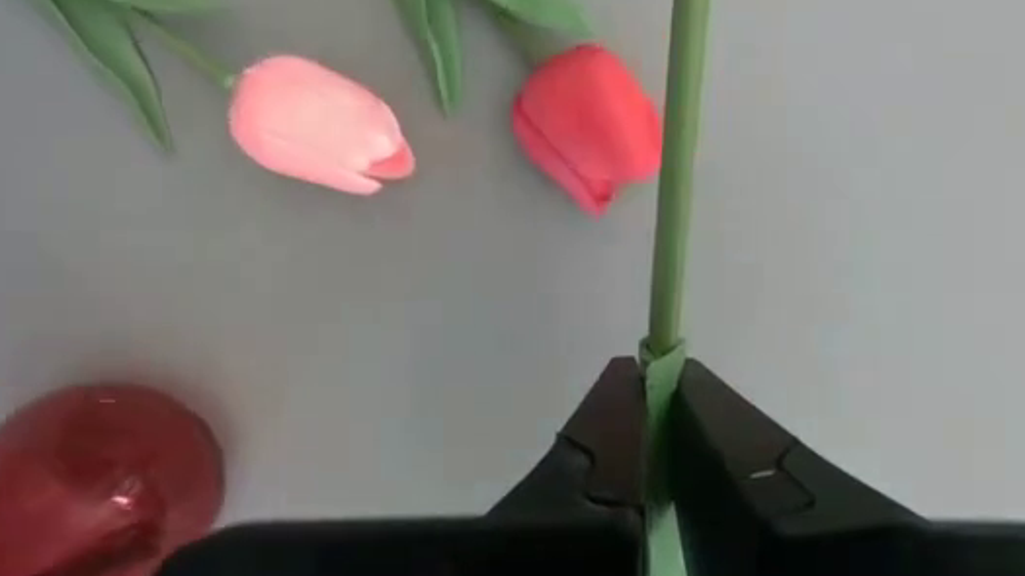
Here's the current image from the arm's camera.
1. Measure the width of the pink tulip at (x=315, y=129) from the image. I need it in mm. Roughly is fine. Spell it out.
thirty millimetres
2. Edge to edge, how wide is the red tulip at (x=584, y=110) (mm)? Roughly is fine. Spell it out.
thirty-eight millimetres
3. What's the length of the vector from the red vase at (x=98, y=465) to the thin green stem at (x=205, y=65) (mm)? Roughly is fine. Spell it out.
one hundred twenty millimetres
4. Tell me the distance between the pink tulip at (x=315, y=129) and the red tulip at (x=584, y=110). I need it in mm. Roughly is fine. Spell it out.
seventy-four millimetres
